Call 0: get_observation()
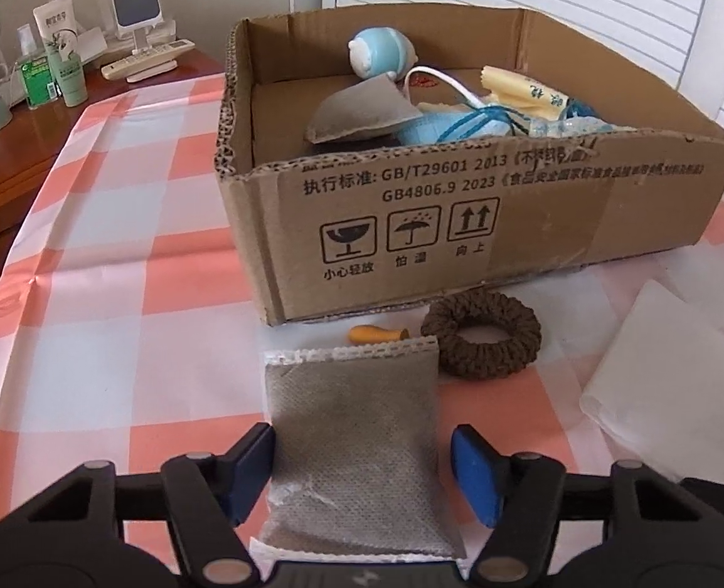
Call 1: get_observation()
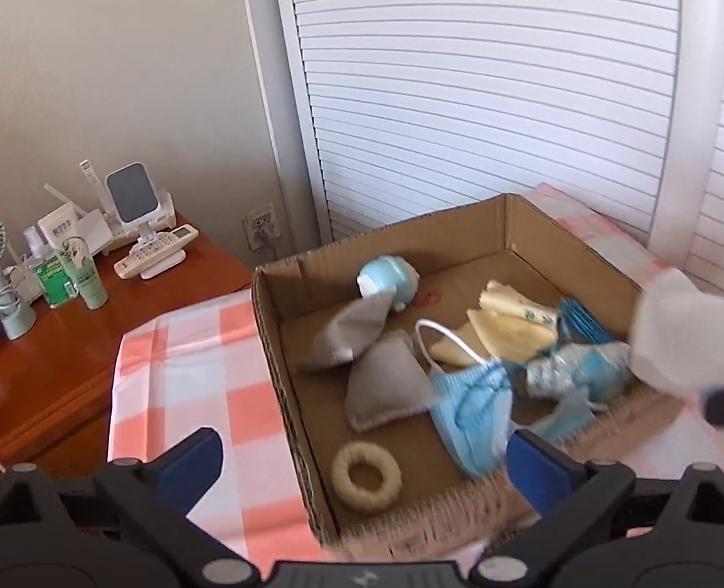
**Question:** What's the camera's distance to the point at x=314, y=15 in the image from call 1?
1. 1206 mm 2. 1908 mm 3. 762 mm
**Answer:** 3. 762 mm

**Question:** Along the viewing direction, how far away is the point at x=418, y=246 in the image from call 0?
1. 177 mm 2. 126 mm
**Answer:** 1. 177 mm

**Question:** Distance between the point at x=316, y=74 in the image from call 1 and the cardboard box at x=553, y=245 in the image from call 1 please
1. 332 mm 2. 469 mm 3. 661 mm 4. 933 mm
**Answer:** 3. 661 mm

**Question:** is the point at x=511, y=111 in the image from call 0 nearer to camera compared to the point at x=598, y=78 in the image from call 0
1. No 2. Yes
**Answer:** 2. Yes

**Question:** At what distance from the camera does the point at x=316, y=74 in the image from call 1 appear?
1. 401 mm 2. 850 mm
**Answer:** 2. 850 mm

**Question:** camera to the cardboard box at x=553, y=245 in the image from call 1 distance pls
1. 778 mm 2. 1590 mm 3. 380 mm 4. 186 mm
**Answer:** 3. 380 mm

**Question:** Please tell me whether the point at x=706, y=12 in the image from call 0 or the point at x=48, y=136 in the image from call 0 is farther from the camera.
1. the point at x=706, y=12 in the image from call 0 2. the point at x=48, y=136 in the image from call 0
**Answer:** 2. the point at x=48, y=136 in the image from call 0

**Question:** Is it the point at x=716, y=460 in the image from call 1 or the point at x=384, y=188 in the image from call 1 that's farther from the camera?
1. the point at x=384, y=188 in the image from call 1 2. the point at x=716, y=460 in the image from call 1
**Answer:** 1. the point at x=384, y=188 in the image from call 1

